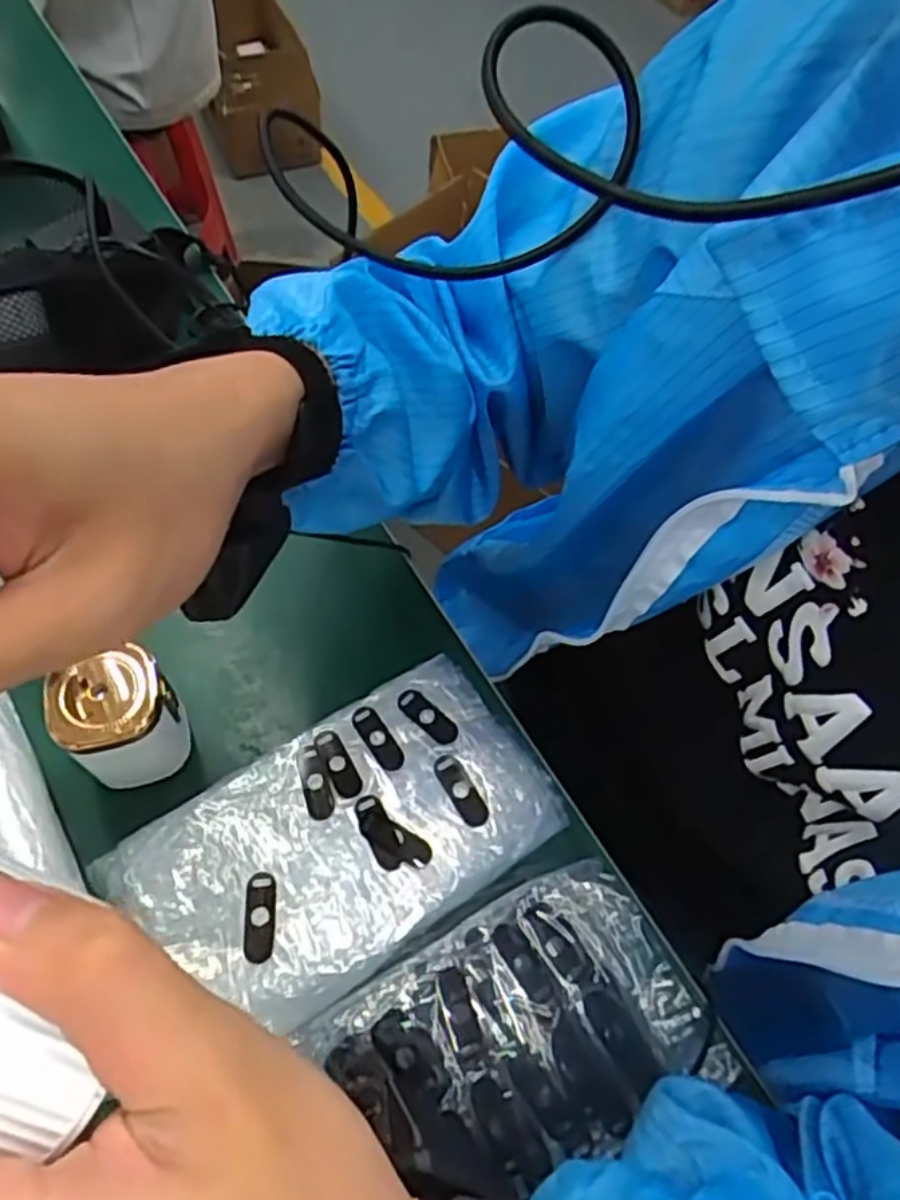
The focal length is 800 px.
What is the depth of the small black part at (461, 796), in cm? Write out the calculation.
Edge pixels: (442, 756), (483, 826)
Actual size ≈ 4.3 cm
Size in pixels = √((483 − 442)² + (826 − 756)²) = 81 px
Distance = focal length × actual size ÷ size in pixels = 800 × 4.3 ÷ 81 = 42.5 cm
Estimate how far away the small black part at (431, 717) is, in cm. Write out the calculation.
Edge pixels: (401, 694), (454, 741)
Actual size ≈ 4.0 cm
Size in pixels = √((454 − 401)² + (741 − 694)²) = 71 px
Distance = focal length × actual size ÷ size in pixels = 800 × 4.0 ÷ 71 = 45.1 cm
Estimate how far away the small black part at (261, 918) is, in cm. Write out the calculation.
Edge pixels: (261, 872), (257, 965)
Actual size ≈ 4.5 cm
Size in pixels = √((261 − 257)² + (965 − 872)²) = 93 px
Distance = focal length × actual size ÷ size in pixels = 800 × 4.5 ÷ 93 = 38.7 cm
